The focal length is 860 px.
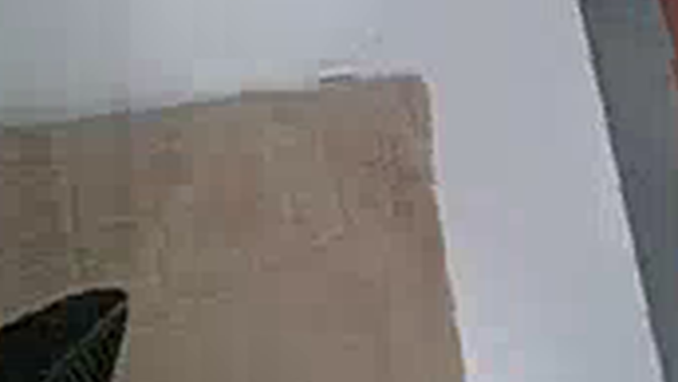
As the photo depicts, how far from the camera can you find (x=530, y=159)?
469 millimetres

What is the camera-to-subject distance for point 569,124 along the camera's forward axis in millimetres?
493

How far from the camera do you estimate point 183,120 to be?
33.2 centimetres

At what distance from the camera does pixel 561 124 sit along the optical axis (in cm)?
48.9

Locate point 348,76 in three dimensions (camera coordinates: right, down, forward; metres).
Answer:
(0.005, -0.051, 0.384)

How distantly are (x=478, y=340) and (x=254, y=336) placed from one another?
13.8 cm

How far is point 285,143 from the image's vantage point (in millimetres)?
364

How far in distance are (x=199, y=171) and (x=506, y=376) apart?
0.21m

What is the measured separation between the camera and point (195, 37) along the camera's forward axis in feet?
1.09

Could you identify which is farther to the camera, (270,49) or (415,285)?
(415,285)

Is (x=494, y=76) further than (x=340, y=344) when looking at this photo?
Yes

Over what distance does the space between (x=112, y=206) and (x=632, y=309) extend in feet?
1.17

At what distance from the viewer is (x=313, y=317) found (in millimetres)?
376

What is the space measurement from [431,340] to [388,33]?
15.0 cm

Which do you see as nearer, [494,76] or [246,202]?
[246,202]

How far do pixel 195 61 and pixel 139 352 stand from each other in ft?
0.35

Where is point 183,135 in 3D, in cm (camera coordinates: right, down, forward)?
(-5.7, -2.2, 33.3)

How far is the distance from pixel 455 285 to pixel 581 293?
11.2 centimetres

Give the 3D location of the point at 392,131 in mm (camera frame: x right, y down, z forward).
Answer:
(26, -28, 402)

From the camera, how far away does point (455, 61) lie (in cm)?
42.8

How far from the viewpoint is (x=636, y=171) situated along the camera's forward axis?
2.07 meters
